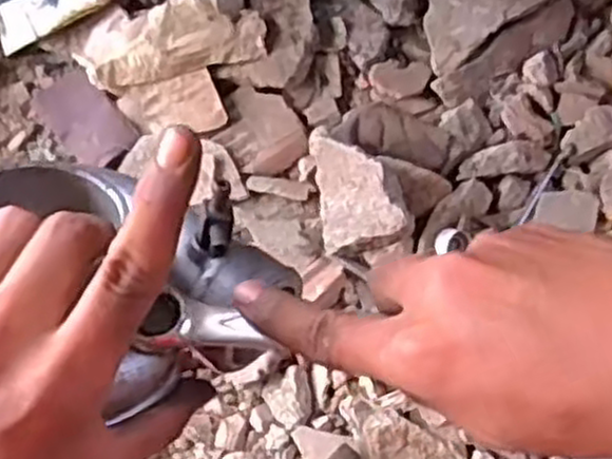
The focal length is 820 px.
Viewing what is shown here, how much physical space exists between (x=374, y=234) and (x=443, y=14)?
0.213 metres

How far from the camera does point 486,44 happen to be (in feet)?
2.317

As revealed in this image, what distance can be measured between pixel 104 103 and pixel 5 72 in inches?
3.97

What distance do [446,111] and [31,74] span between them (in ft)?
1.215

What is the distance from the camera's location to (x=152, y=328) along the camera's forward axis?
30.9cm

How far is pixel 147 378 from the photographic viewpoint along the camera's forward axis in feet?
1.016

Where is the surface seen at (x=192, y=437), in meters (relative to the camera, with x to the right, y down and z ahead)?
(-0.089, 0.168, 0.656)

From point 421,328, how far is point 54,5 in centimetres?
61.1

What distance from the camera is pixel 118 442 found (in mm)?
288

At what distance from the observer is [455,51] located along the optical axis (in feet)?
2.311

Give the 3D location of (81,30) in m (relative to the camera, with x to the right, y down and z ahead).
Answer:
(-0.193, -0.172, 0.778)

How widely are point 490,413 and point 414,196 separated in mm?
450

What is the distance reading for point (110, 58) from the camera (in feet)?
2.410

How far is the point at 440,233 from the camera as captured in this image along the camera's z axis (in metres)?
0.658

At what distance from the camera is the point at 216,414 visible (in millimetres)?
660

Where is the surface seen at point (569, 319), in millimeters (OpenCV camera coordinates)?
(76, 26, 225)

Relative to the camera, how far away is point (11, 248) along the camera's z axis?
26.8 cm

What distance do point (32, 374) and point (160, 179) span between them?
0.068 meters
